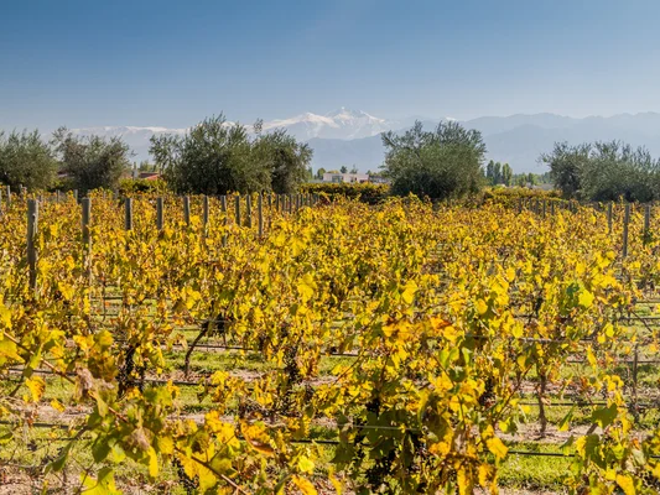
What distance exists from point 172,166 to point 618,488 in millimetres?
22872

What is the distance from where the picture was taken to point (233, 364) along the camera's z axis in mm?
6645

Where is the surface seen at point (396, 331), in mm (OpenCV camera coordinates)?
(227, 284, 2187)

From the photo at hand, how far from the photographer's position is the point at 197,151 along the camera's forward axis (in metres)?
24.6

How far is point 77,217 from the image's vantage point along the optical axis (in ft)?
45.4

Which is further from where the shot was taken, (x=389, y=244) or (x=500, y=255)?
(x=500, y=255)

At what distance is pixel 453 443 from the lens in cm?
201

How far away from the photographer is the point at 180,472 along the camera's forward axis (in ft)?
11.3

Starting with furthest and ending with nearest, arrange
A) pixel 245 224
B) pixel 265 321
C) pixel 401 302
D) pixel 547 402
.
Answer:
pixel 245 224
pixel 265 321
pixel 547 402
pixel 401 302

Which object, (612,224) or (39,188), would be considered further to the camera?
(39,188)

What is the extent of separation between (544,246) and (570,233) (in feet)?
9.65

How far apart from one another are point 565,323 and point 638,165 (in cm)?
2962

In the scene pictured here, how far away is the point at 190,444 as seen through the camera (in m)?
1.90

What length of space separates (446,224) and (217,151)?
1379 cm

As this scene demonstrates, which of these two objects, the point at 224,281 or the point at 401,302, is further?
the point at 224,281

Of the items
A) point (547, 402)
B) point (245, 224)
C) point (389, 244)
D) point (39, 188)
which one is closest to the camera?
point (547, 402)

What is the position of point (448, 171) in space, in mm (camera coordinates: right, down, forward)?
(5813, -3724, 31495)

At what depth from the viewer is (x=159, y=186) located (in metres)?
26.7

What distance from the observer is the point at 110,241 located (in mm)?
7987

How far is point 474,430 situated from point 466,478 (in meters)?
3.16

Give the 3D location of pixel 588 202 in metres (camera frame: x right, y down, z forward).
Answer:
(12.59, -2.20, 31.32)

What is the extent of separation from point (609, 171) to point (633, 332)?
28.0 metres

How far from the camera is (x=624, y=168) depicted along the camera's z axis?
30.7 meters
